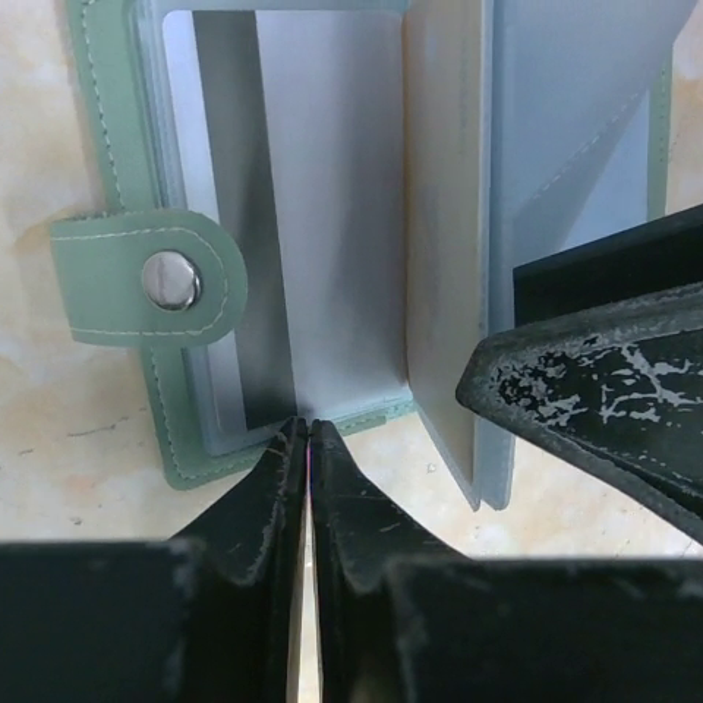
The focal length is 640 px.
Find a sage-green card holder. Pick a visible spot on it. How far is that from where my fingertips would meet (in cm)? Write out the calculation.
Where the fingertips would meet: at (306, 434), depth ~ 14.9 cm
Sage-green card holder: at (289, 259), depth ~ 14.1 cm
Ahead = object depth - fingertip depth = 14.1 - 14.9 = -0.8 cm
Right of the fingertips ~ -0.4 cm
Down from the fingertips ~ -4.0 cm
Distance = sqrt(ahead**2 + right**2 + down**2) = sqrt((-0.8)**2 + (-0.4)**2 + (-4.0)**2) = 4.1 cm
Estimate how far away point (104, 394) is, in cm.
13.3
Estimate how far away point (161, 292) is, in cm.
12.5
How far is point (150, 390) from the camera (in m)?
0.137
